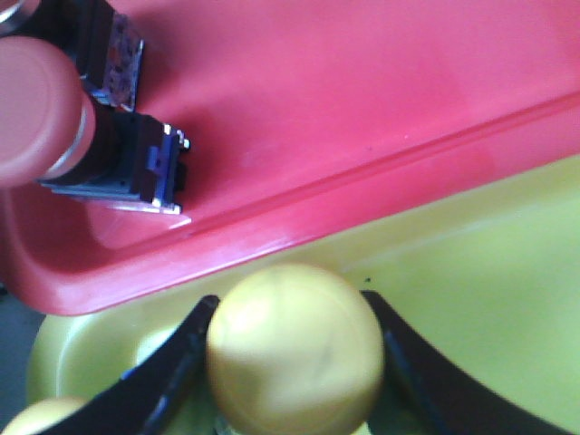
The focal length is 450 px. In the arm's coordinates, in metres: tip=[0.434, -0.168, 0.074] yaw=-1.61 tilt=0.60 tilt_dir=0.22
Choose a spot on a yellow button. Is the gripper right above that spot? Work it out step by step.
Yellow button: at (294, 358)
Where the gripper would land: (298, 329)
Gap right in the image ~ 0.004 m
Gap up in the image ~ -0.004 m
Image right, in the arm's axes = (cos(yaw), sin(yaw)) = (cos(-1.61), sin(-1.61)) = (-0.039, -0.999)
Image up, in the arm's axes = (-sin(yaw), cos(yaw)) = (0.999, -0.039)
Move = gap right * image right + gap up * image up = 0.004 * (-0.039, -0.999) + (-0.004) * (0.999, -0.039) = (-0.004, -0.004) m
New position = tip + move = (0.434, -0.168) + (-0.004, -0.004) = (0.430, -0.172) m
Length of the move = sqrt((-0.004)**2 + (-0.004)**2) = 0.006 m
Lined up (within 0.02 m)? 0.006 < 0.02, so yes
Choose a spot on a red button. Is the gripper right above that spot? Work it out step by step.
Red button: at (36, 112)
Where the gripper would land: (298, 329)
Gap right in the image ~ -0.058 m
Gap up in the image ~ 0.054 m
Image right, in the arm's axes = (cos(yaw), sin(yaw)) = (cos(-1.61), sin(-1.61)) = (-0.039, -0.999)
Image up, in the arm's axes = (-sin(yaw), cos(yaw)) = (0.999, -0.039)
Move = gap right * image right + gap up * image up = -0.058 * (-0.039, -0.999) + 0.054 * (0.999, -0.039) = (0.056, 0.056) m
New position = tip + move = (0.434, -0.168) + (0.056, 0.056) = (0.490, -0.112) m
Length of the move = sqrt(0.056**2 + 0.056**2) = 0.079 m
Lined up (within 0.02 m)? 0.079 >= 0.02, so no
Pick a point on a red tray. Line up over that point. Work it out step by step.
Red tray: at (362, 100)
Where the gripper would land: (298, 329)
Gap right in the image ~ 0.020 m
Gap up in the image ~ 0.087 m
Image right, in the arm's axes = (cos(yaw), sin(yaw)) = (cos(-1.61), sin(-1.61)) = (-0.039, -0.999)
Image up, in the arm's axes = (-sin(yaw), cos(yaw)) = (0.999, -0.039)
Move = gap right * image right + gap up * image up = 0.020 * (-0.039, -0.999) + 0.087 * (0.999, -0.039) = (0.086, -0.023) m
New position = tip + move = (0.434, -0.168) + (0.086, -0.023) = (0.520, -0.191) m
Length of the move = sqrt(0.086**2 + (-0.023)**2) = 0.089 m
Lined up to begin with (within 0.02 m)? 0.089 >= 0.02, so no
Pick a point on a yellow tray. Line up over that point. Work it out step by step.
Yellow tray: at (472, 271)
Where the gripper would land: (298, 329)
Gap right in the image ~ 0.056 m
Gap up in the image ~ 0.017 m
Image right, in the arm's axes = (cos(yaw), sin(yaw)) = (cos(-1.61), sin(-1.61)) = (-0.039, -0.999)
Image up, in the arm's axes = (-sin(yaw), cos(yaw)) = (0.999, -0.039)
Move = gap right * image right + gap up * image up = 0.056 * (-0.039, -0.999) + 0.017 * (0.999, -0.039) = (0.015, -0.057) m
New position = tip + move = (0.434, -0.168) + (0.015, -0.057) = (0.449, -0.225) m
Length of the move = sqrt(0.015**2 + (-0.057)**2) = 0.059 m
Lined up to begin with (within 0.02 m)? 0.059 >= 0.02, so no
